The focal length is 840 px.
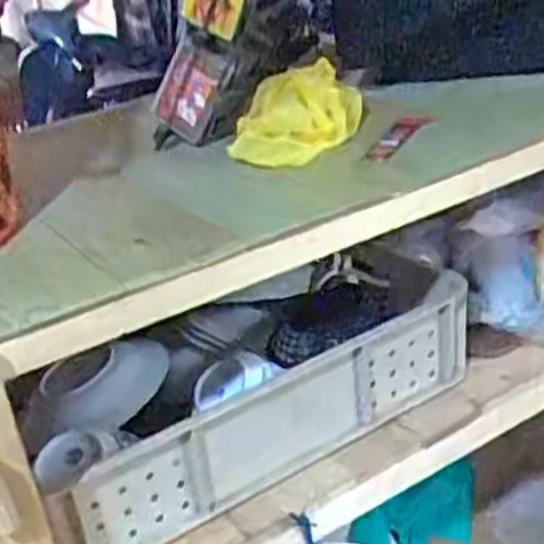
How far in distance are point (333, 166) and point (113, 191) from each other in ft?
0.809

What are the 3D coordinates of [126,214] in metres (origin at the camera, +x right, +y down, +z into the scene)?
(-0.146, -0.058, 0.835)

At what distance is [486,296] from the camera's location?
1188mm

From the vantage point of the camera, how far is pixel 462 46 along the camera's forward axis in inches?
45.71

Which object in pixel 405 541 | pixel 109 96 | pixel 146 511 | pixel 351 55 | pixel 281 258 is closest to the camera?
pixel 281 258

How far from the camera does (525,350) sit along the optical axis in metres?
1.145

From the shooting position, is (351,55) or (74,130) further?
(351,55)

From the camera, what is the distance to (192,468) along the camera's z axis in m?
0.884

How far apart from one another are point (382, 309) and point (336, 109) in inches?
12.44

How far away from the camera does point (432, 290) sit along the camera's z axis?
42.10 inches

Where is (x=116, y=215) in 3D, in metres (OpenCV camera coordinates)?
(-0.156, -0.057, 0.835)

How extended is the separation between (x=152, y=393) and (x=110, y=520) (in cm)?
24.0

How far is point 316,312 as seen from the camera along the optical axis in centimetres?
111.3

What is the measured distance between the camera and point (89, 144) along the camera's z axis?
1.043 meters

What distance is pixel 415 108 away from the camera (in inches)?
46.65

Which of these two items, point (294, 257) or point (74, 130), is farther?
point (74, 130)

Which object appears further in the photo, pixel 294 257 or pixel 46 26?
pixel 46 26

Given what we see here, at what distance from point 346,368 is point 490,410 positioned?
0.247m

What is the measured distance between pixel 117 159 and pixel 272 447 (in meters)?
0.406

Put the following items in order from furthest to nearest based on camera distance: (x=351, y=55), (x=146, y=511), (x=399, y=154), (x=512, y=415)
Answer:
(x=351, y=55) → (x=512, y=415) → (x=399, y=154) → (x=146, y=511)

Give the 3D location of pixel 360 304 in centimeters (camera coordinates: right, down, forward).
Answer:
(12.0, 4.4, 113.6)

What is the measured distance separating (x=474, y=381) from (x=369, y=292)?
0.182 meters

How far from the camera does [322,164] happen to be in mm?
947
